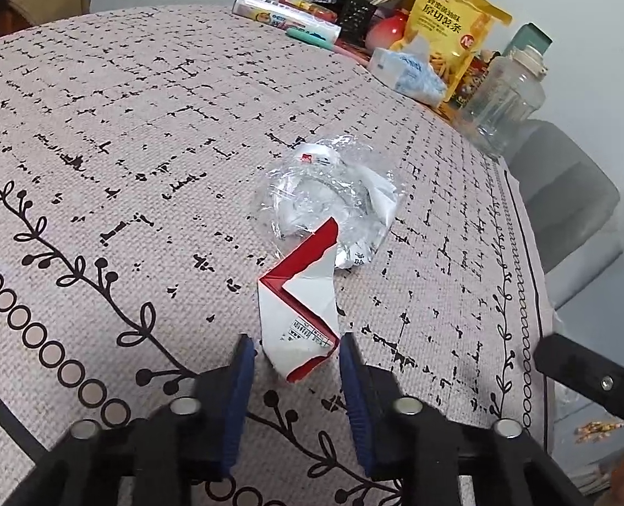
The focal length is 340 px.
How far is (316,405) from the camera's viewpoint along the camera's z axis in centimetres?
12.7

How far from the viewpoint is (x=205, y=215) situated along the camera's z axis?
16.7 centimetres

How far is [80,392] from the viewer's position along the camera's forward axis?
89mm

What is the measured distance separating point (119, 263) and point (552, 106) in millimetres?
1150

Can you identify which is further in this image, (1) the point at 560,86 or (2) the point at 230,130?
(1) the point at 560,86

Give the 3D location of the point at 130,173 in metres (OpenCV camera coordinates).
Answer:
(-0.098, -0.044, 0.162)

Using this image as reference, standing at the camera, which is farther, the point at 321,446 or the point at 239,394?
the point at 321,446

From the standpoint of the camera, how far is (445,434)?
65mm

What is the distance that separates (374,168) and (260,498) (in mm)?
166

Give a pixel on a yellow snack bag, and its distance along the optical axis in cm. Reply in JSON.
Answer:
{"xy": [453, 33], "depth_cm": 58.5}

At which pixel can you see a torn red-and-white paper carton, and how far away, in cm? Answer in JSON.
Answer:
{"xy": [301, 310], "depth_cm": 14.8}

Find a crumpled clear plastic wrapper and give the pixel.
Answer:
(327,197)

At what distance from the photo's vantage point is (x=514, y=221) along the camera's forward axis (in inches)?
15.34

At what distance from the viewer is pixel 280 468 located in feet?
0.343

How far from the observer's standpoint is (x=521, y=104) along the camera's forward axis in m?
0.471

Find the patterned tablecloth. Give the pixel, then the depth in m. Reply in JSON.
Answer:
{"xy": [74, 170], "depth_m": 0.145}

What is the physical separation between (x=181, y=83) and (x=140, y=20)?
222 mm

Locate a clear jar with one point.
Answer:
(505, 96)

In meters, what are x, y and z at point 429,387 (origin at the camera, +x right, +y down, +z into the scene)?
(0.061, 0.069, 0.158)

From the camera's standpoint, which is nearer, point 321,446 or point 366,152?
point 321,446

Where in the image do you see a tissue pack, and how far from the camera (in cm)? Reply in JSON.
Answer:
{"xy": [404, 73], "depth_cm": 49.5}

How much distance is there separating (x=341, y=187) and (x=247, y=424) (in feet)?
0.406

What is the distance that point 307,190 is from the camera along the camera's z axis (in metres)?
0.186
